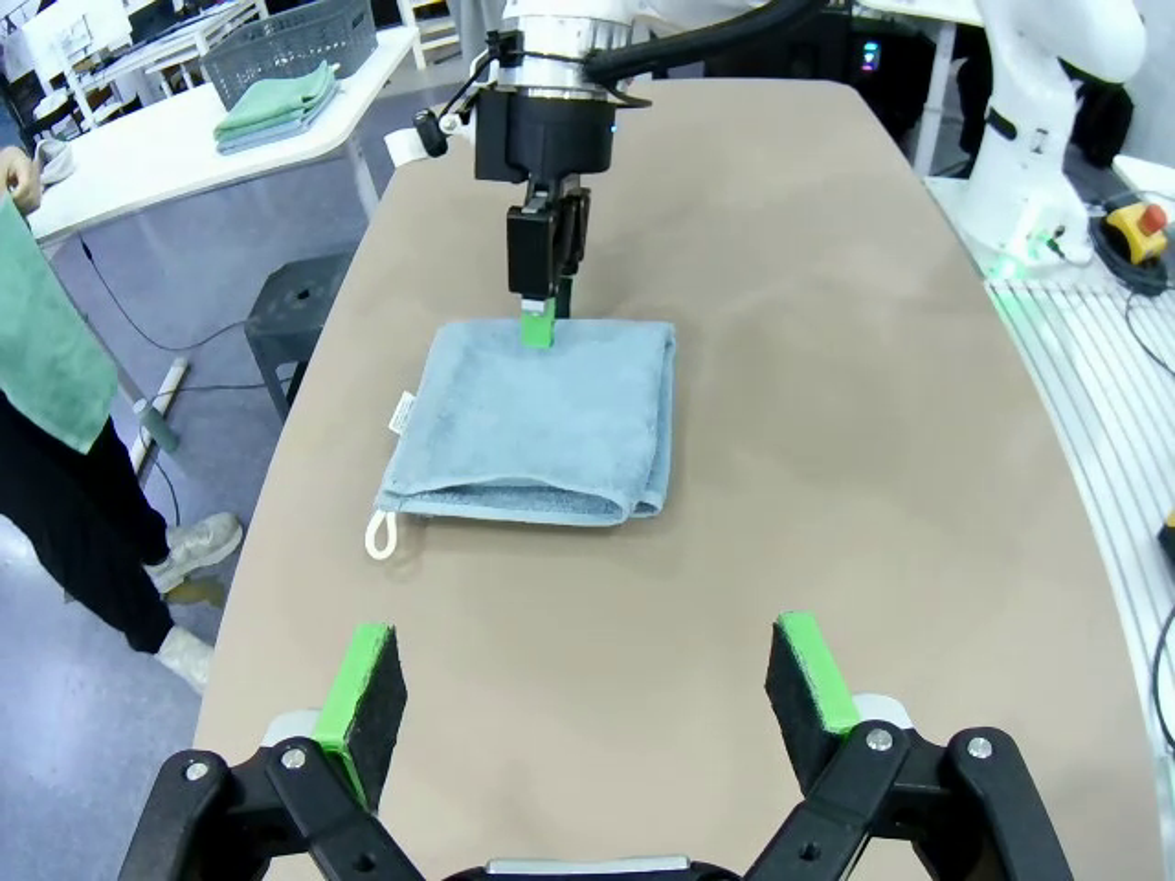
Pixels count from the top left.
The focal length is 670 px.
To reach the green towel @ 270,101 from the image centre, should the gripper move towards or away from the image's left edge?
[a] towards
[b] away from
a
Cutting the print down the middle and keeping only the right piece, would you still have most of the green towel @ 270,101?
[a] no
[b] yes
a
To grab the basket @ 287,44, should the gripper move toward the left or right side of the image?
[a] left
[b] right
a
Does the left half of the photo contain less or more of the basket @ 287,44 than the right half?
[a] more
[b] less
a
